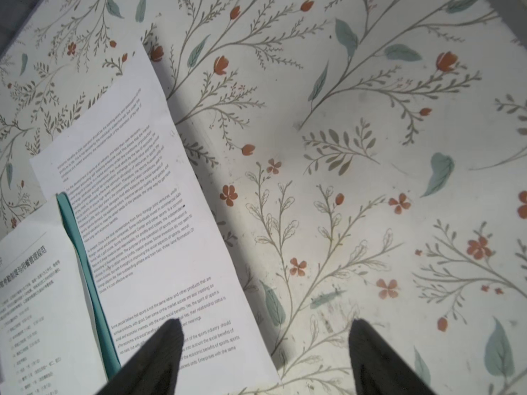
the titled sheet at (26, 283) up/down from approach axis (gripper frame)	down 13.8 centimetres
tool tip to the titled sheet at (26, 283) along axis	16.2 centimetres
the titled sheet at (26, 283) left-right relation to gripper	left
